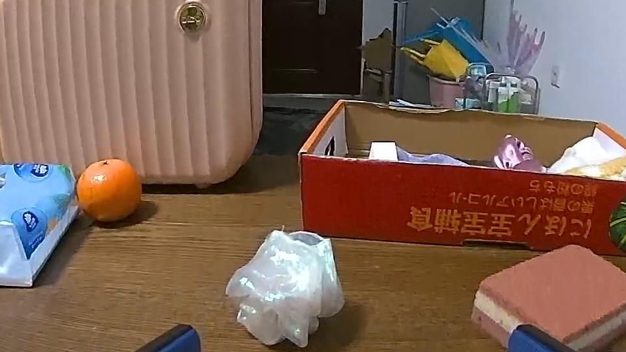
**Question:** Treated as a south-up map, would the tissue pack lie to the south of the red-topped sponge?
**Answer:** yes

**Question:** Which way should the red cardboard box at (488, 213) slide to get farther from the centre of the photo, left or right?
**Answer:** right

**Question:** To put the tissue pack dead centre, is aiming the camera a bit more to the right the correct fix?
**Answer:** no

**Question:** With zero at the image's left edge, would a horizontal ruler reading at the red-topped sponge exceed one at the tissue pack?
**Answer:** yes

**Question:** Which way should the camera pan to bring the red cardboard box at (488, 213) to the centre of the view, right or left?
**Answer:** right

